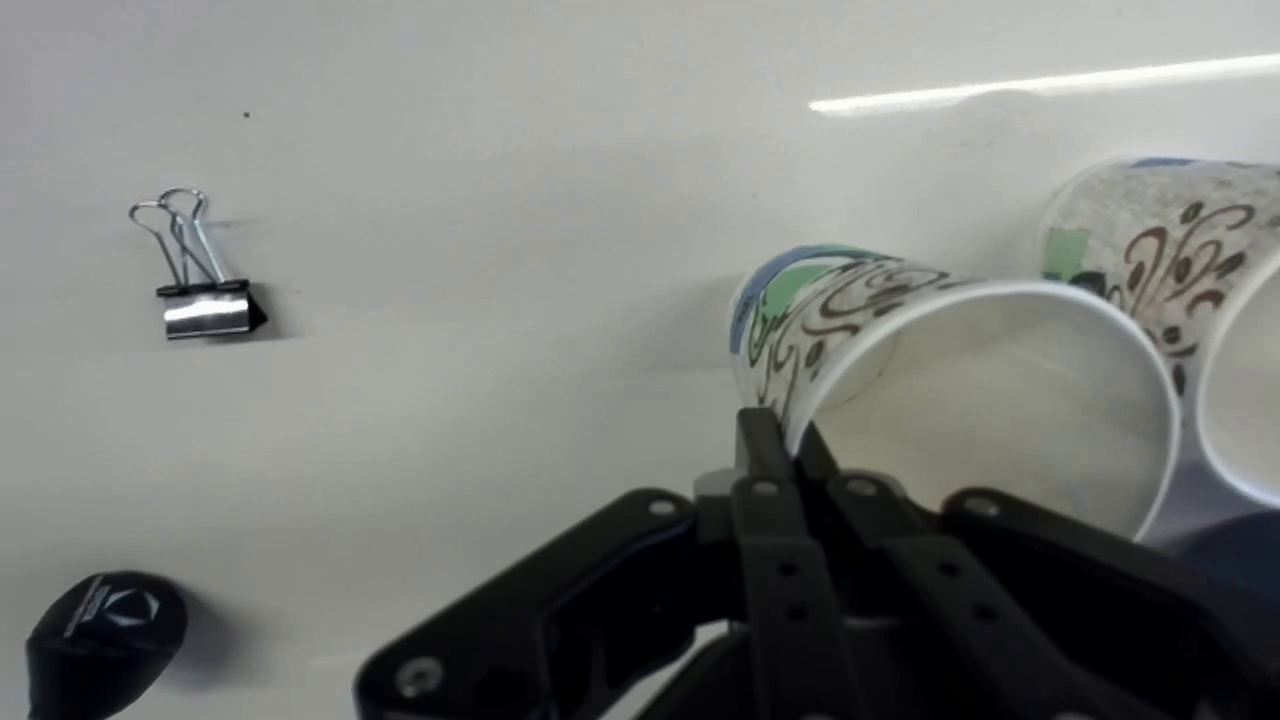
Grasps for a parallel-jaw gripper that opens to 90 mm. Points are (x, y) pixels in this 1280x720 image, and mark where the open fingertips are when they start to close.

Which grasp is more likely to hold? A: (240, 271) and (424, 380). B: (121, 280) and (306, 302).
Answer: B

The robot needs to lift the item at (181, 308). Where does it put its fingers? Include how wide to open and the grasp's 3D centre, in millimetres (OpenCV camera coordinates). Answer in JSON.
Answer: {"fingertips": [[110, 251], [310, 354]], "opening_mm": 78, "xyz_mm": [-166, -23, 283]}

